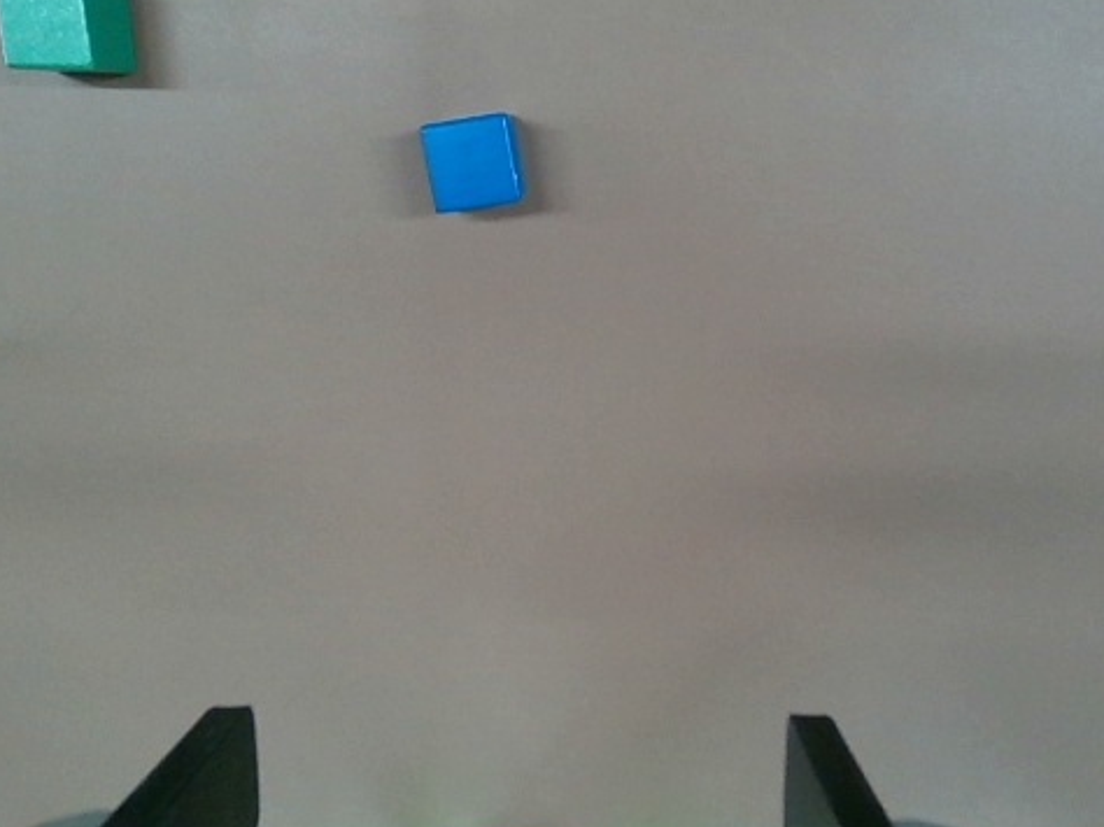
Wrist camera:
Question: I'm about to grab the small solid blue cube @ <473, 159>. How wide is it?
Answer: 5.2 cm.

